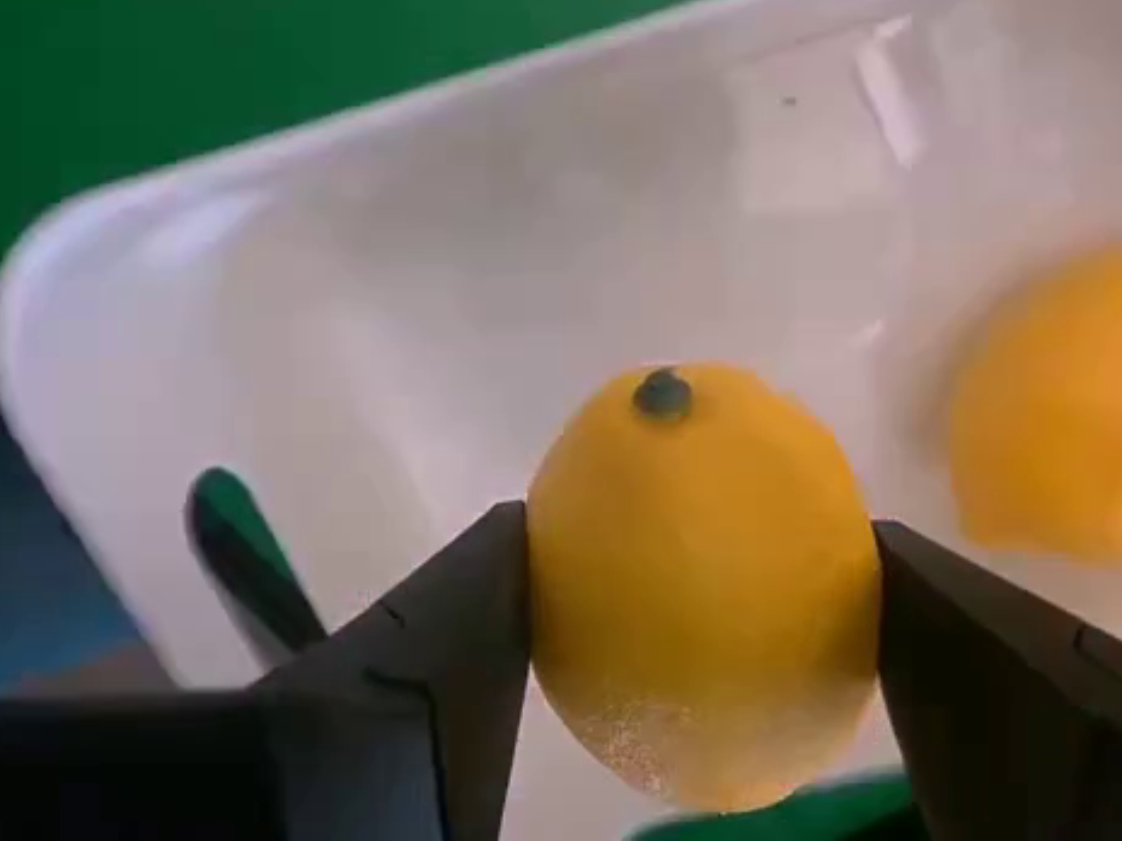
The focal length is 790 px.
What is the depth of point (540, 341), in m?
0.186
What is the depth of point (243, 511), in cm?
20.0
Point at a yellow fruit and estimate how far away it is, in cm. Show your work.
Location: (1120, 390)
Opposite edges: (1119, 247), (1119, 559)
Size in pixels = 559 - 247 = 312 px
Actual size ~ 7.0 cm
Depth = focal length * actual size / size in pixels = 790 * 7.0 / 312 = 17.7 cm
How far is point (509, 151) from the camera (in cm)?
17.1
